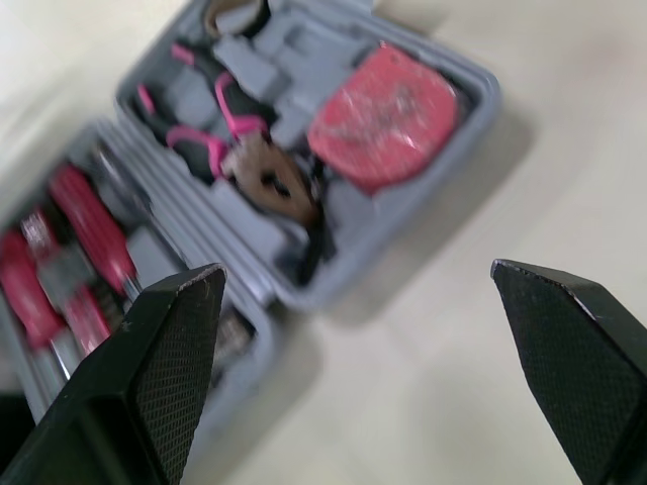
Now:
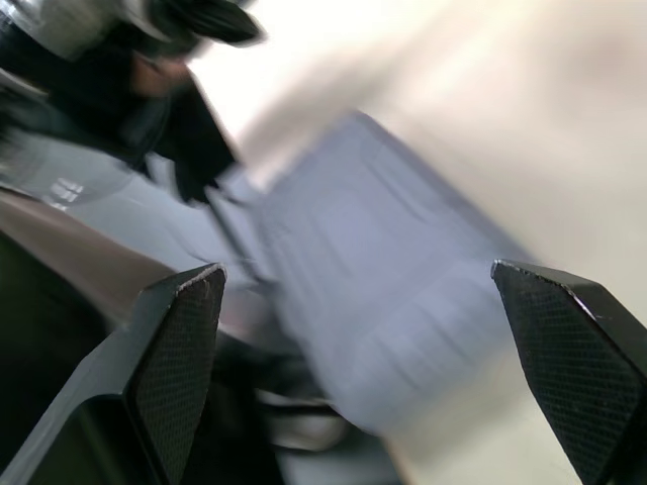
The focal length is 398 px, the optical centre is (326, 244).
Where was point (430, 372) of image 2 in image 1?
hidden
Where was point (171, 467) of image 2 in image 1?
on the gripper
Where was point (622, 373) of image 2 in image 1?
on the gripper
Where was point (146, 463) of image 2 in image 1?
on the gripper
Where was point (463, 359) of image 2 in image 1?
hidden
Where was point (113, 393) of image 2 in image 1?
on the gripper
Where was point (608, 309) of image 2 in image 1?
on the gripper
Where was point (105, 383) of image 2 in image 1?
on the gripper
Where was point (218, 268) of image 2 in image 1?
on the gripper
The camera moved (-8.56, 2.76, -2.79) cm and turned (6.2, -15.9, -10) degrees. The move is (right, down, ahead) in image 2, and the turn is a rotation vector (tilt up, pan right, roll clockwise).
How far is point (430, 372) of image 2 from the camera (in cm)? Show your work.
In image 1: hidden, so can't triangulate
Depth ≈ 18.7 cm
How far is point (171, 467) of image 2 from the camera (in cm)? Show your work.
In image 1: it moves with the camera, so can't triangulate
Depth ≈ 6.5 cm
